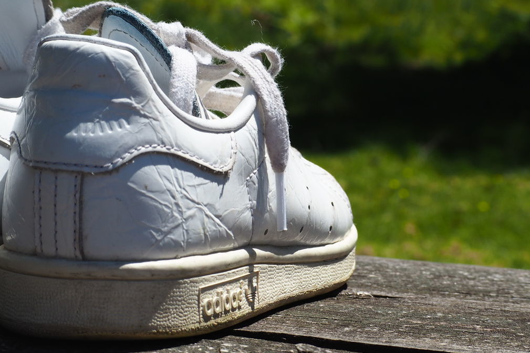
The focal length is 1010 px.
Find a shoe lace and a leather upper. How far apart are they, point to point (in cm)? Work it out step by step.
Shoe lace: at (209, 78), depth: about 42.6 cm
Leather upper: at (146, 168), depth: about 36.3 cm
Offset across the image: about 4.3 cm
Depth offset = 42.6 - 36.3 = 6.3 cm
Total distance = sqrt(offset across the image^2 + depth offset^2) = sqrt(4.3^2 + 6.3^2) = 7.6 cm
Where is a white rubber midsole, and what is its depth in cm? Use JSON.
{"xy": [172, 263], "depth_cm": 36.8}
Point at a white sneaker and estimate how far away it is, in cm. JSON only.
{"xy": [160, 188], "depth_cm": 36.6}
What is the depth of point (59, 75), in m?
0.361
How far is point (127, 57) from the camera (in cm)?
36.0
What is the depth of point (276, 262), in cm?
42.6
